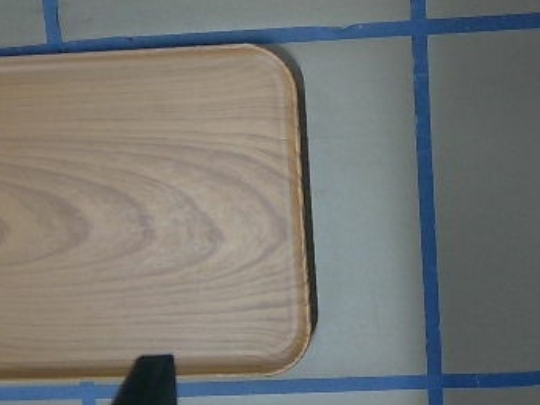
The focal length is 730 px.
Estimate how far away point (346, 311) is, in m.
0.50
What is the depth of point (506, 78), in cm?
47.5
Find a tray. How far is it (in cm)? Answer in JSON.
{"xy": [72, 216], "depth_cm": 49.9}
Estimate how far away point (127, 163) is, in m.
0.49
